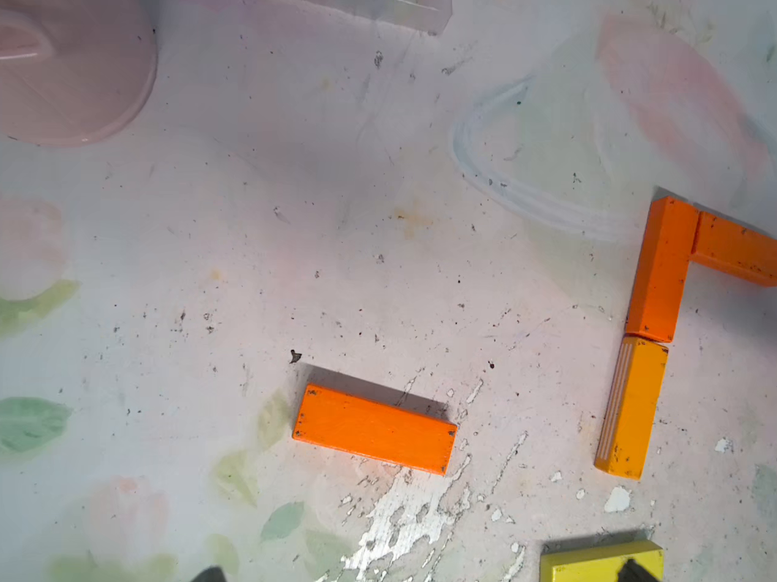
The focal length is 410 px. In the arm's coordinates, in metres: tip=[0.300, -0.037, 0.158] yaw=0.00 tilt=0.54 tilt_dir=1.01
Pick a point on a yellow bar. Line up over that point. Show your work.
Yellow bar: pixel (578, 574)
Going straight down, the gripper lands at: (345, 434)
Error right in the image ≈ 0.149 m
Error up in the image ≈ -0.096 m
Image right, in the arm's axes = (cos(yaw), sin(yaw)) = (cos(0.00), sin(0.00)) = (1.000, 0.000)
Image up, in the arm's axes = (-sin(yaw), cos(yaw)) = (0.000, 1.000)
Move = error right × image right + error up × image up = 0.149 × (1.000, 0.000) + (-0.096) × (0.000, 1.000) = (0.149, -0.096) m
Goal = tip + move = (0.300, -0.037) + (0.149, -0.096) = (0.449, -0.133) m
Length of the move = √(0.149² + (-0.096)²) = 0.177 m
Lined up to begin with (within 0.02 m)? 0.177 ≥ 0.02, so no
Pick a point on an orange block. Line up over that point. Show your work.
Orange block: pixel (341, 421)
Going straight down, the gripper lands at: (345, 434)
Error right in the image ≈ -0.002 m
Error up in the image ≈ 0.006 m
Image right, in the arm's axes = (cos(yaw), sin(yaw)) = (cos(0.00), sin(0.00)) = (1.000, 0.000)
Image up, in the arm's axes = (-sin(yaw), cos(yaw)) = (0.000, 1.000)
Move = error right × image right + error up × image up = -0.002 × (1.000, 0.000) + 0.006 × (0.000, 1.000) = (-0.002, 0.006) m
Goal = tip + move = (0.300, -0.037) + (-0.002, 0.006) = (0.298, -0.031) m
Length of the move = √((-0.002)² + 0.006²) = 0.006 m
Lined up to begin with (within 0.02 m)? 0.006 < 0.02, so yes
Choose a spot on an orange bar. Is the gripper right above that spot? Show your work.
Orange bar: pixel (733, 250)
Going straight down, the gripper lands at: (345, 434)
Error right in the image ≈ 0.272 m
Error up in the image ≈ 0.105 m
Image right, in the arm's axes = (cos(yaw), sin(yaw)) = (cos(0.00), sin(0.00)) = (1.000, 0.000)
Image up, in the arm's axes = (-sin(yaw), cos(yaw)) = (0.000, 1.000)
Move = error right × image right + error up × image up = 0.272 × (1.000, 0.000) + 0.105 × (0.000, 1.000) = (0.272, 0.105) m
Goal = tip + move = (0.300, -0.037) + (0.272, 0.105) = (0.572, 0.068) m
Length of the move = √(0.272² + 0.105²) = 0.292 m
Lined up (within 0.02 m)? 0.292 ≥ 0.02, so no
